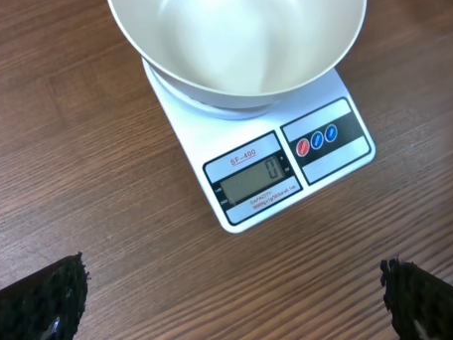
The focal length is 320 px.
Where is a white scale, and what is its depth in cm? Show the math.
Location: (265, 157)
Opposite edges: (185, 149), (337, 73)
Apparent size = √((337 - 185)² + (149 - 73)²) = 170 px
Physical size ≈ 14.9 cm
Distance = focal length · physical size / apparent size = 320 · 14.9 / 170 = 28.0 cm
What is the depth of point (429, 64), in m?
0.328
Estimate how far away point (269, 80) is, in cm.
25.8
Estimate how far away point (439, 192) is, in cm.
30.1
